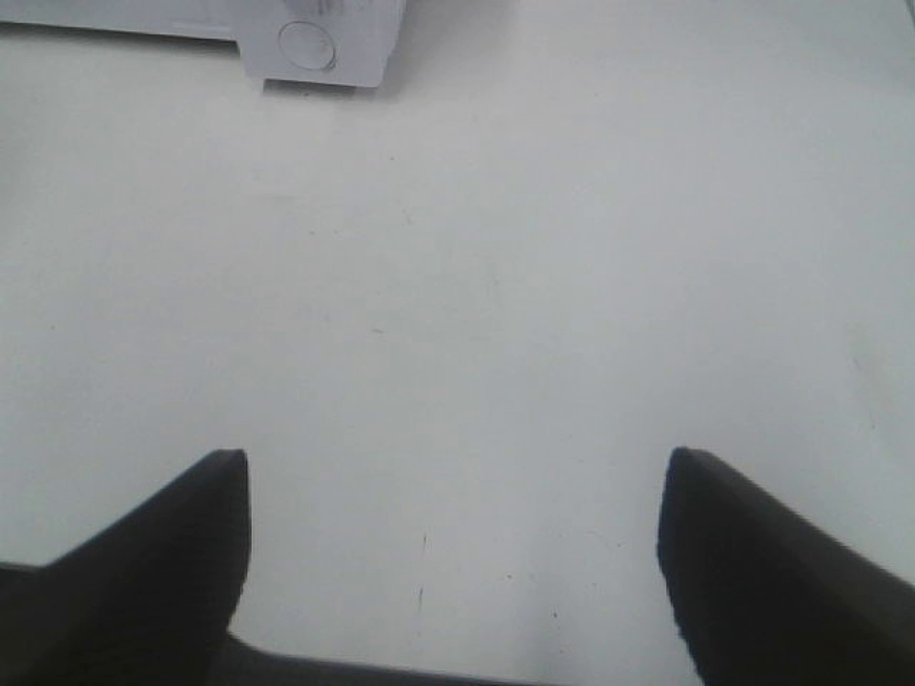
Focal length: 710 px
How far left/right must the TCP travel to sit in line with the small round button?
A) 87 mm to the right B) 87 mm to the left
Answer: B
From the tips of the fingers, how far forward along the approach axis is the small round button?
A) 817 mm B) 563 mm C) 387 mm
Answer: C
